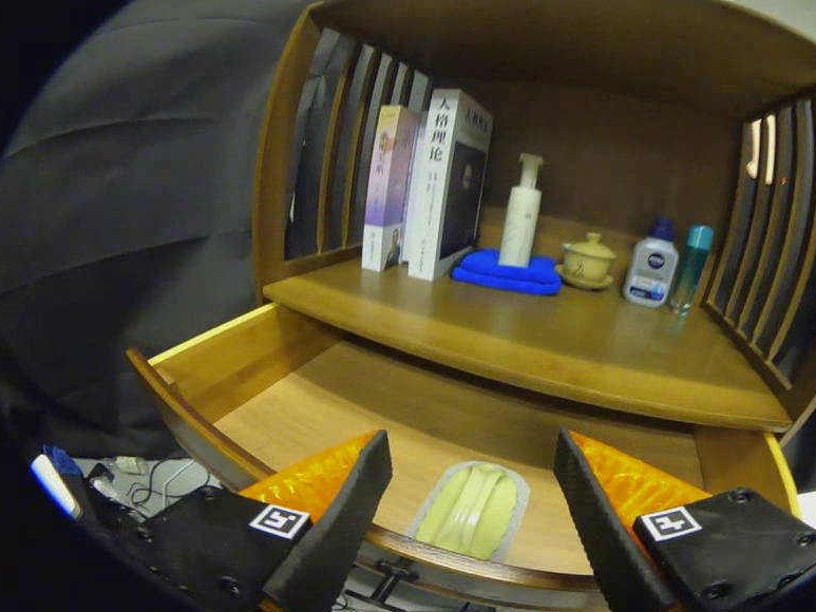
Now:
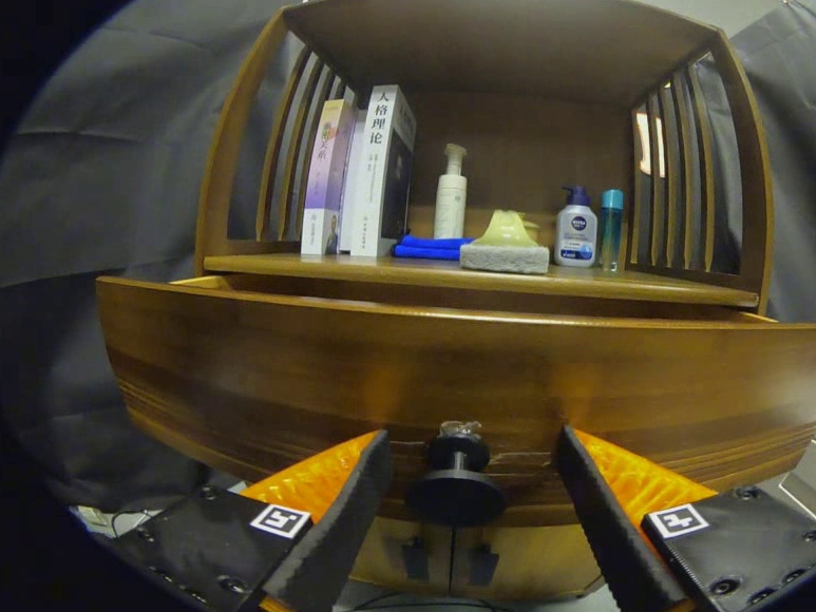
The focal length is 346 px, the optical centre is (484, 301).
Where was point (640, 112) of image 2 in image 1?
[753, 127]
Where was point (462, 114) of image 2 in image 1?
[544, 112]
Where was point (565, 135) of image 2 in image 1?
[663, 144]
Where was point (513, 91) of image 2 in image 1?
[608, 85]
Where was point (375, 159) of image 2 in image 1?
[434, 179]
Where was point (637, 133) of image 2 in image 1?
[743, 153]
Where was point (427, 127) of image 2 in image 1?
[505, 122]
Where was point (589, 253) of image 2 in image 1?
[661, 294]
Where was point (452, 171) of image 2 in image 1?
[525, 184]
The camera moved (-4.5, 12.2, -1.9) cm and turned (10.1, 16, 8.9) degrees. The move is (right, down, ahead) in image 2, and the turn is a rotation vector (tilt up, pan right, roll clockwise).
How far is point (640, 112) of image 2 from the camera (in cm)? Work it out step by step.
Match in image 1: (753, 127)
Lens distortion: too large to triangulate
Estimated depth ≈ 49.9 cm
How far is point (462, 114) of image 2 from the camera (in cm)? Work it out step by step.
Match in image 1: (544, 112)
Lens distortion: too large to triangulate
Estimated depth ≈ 54.7 cm
